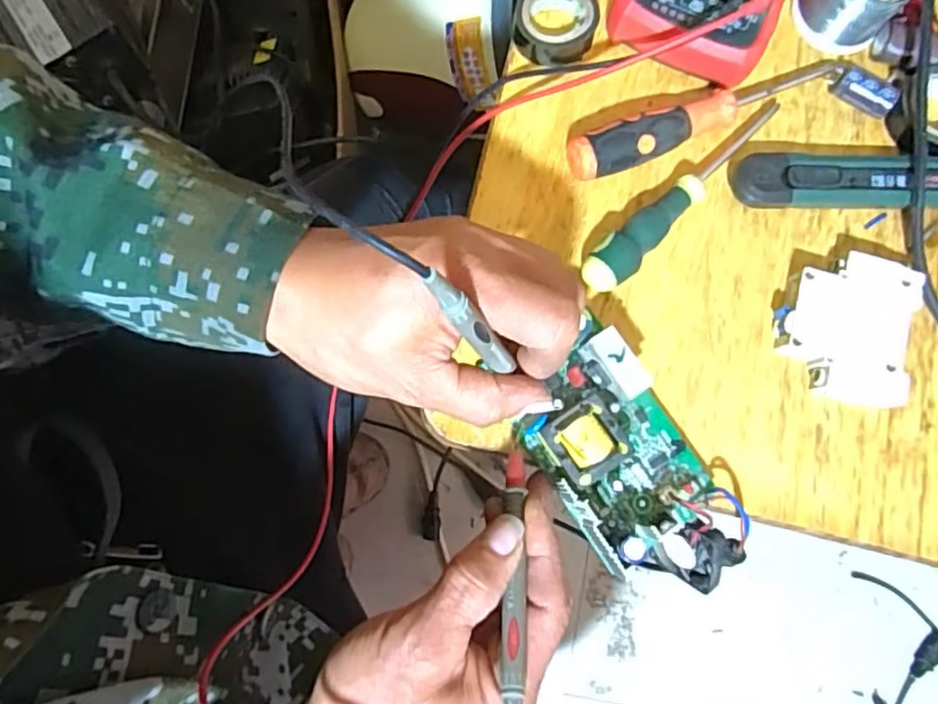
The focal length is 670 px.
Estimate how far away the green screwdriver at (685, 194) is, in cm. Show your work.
Edges: (586, 285), (779, 108)
Real span across the line of sight ≈ 14.4 cm
Span in pixels = √((779 − 586)² + (285 − 108)²) = 262 px
Distance = focal length × real span / span in pixels = 670 × 14.4 / 262 = 36.8 cm
